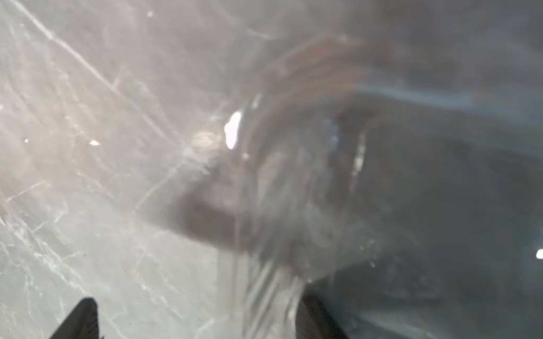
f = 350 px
Looking through the camera, the point at [289, 103] is about eight centimetres away.
The point at [226, 133] lies at roughly nine centimetres from the camera.
Looking through the camera, the point at [46, 147] is about eleven centimetres away.
Straight-line distance, the point at [233, 260] to the point at [46, 147]: eight centimetres.
From the viewpoint of this photo, the point at [369, 160] is eight centimetres away.
The actual distance between the point at [226, 133] and the point at [369, 160] is close to three centimetres.
